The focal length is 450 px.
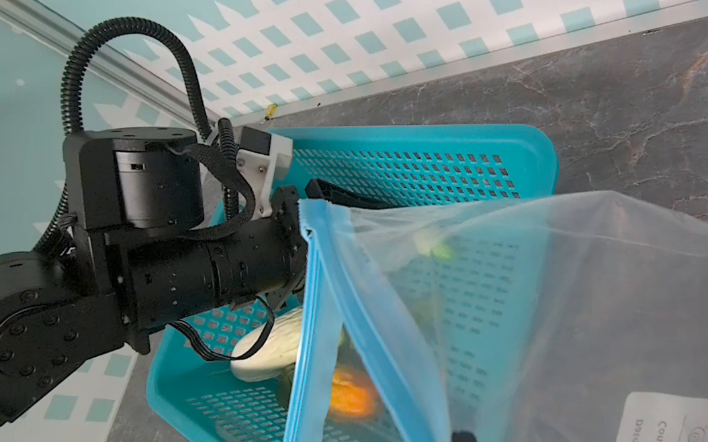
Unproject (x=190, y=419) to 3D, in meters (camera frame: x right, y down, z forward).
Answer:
(-0.127, 0.152, 0.412)

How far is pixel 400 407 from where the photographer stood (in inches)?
3.30

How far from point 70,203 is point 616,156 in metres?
0.383

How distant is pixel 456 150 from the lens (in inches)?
12.47

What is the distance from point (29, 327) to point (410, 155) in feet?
0.820

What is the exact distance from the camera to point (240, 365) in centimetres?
45.9

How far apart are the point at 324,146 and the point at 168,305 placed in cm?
17.3

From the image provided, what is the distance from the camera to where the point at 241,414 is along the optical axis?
1.400 ft

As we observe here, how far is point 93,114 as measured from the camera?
2.516ft

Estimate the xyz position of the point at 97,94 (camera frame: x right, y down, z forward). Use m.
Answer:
(-0.370, -0.179, 0.770)

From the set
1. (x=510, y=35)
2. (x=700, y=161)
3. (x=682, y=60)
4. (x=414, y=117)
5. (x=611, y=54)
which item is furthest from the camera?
(x=414, y=117)

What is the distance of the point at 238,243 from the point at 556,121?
285 millimetres

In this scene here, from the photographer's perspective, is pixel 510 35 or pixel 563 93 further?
pixel 510 35

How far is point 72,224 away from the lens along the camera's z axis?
0.323 metres

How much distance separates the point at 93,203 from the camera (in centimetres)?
30.9

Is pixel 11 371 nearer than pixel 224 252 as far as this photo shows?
Yes

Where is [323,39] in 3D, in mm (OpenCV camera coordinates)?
(-32, -212, 575)

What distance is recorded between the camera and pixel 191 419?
0.412 m

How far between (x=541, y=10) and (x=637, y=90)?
13.7cm

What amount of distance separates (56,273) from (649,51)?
45.6cm

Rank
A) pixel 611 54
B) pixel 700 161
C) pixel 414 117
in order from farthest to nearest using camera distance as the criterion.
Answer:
pixel 414 117, pixel 611 54, pixel 700 161

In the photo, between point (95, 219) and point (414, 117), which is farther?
point (414, 117)

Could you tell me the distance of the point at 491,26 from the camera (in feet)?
1.514
